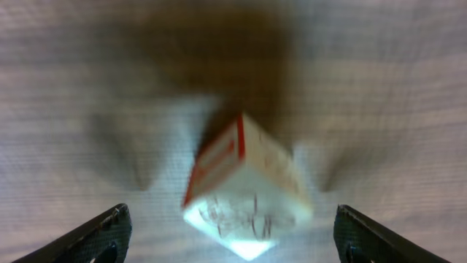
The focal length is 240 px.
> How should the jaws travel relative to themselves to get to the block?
Right by 0.5 cm, up by 2.2 cm, back by 1.8 cm
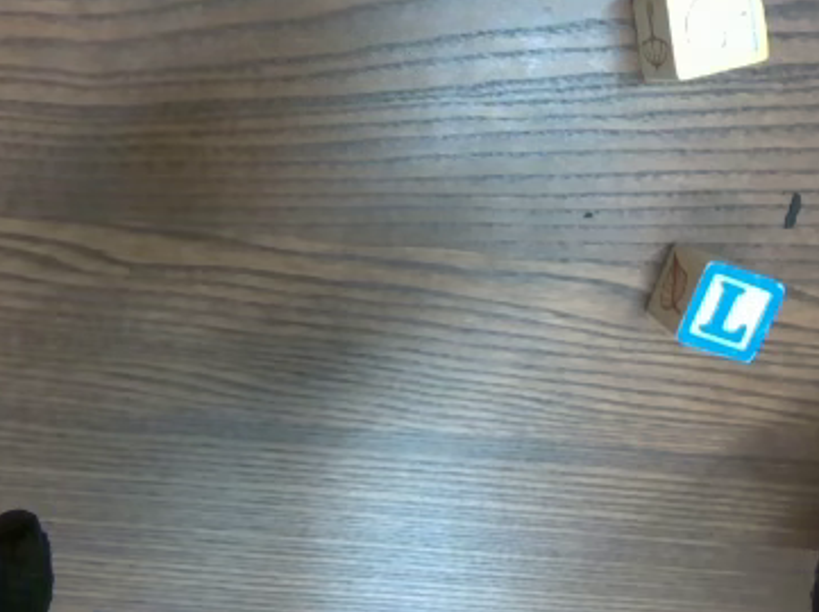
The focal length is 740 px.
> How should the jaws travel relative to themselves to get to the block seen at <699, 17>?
Right by 8.5 cm, up by 5.0 cm, forward by 16.8 cm
